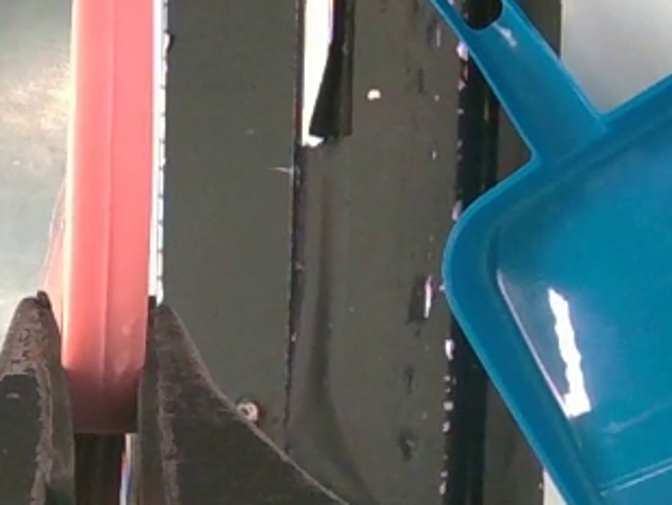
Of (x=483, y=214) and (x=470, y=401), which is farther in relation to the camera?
(x=470, y=401)

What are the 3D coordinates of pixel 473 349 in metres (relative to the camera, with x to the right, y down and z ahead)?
(0.044, 0.032, 0.338)

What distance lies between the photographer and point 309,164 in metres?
0.352

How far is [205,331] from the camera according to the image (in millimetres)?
371

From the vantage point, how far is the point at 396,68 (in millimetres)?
337

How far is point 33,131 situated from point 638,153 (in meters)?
0.244

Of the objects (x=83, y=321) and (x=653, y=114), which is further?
(x=653, y=114)

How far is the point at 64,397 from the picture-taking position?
0.099 metres

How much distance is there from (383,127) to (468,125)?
0.095 feet

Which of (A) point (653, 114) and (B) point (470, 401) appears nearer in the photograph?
(A) point (653, 114)

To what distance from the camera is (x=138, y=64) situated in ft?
0.359

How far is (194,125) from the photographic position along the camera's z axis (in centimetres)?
36.7

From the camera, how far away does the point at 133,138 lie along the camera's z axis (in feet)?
0.347

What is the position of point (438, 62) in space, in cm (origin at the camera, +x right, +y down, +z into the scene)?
(3.2, -6.5, 33.1)

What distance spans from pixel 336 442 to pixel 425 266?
0.241 feet

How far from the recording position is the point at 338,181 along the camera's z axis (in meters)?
0.348

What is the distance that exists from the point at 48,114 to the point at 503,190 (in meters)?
0.203

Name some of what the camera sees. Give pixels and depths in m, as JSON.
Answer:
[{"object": "brush", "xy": [112, 127], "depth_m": 0.105}]
